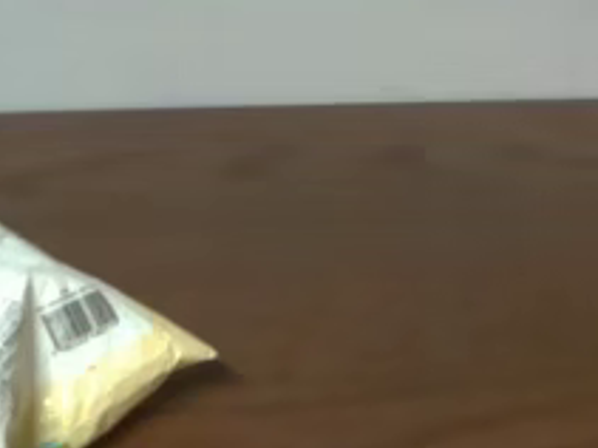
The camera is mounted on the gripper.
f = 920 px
Which of the two, the spot at pixel 457,415 or the spot at pixel 114,1, is further from the camera? Answer in a sentence.
The spot at pixel 114,1 is the more distant one.
Which of the two, the spot at pixel 128,324 or the spot at pixel 55,80, is further from the camera? Answer in a sentence.
The spot at pixel 55,80 is the more distant one.
Which of the two, the spot at pixel 83,174 or the spot at pixel 225,395, is further from the camera? Answer in a sentence.
The spot at pixel 83,174 is the more distant one.
how far away is the spot at pixel 406,148 from the camera in this shot
A rough figure will do. Tell me briefly.
Estimated at 0.55 metres.
Straight-line distance, the spot at pixel 114,1 to the spot at pixel 128,324? A rough figure will do. Answer in a sentence.
It's about 0.31 metres.
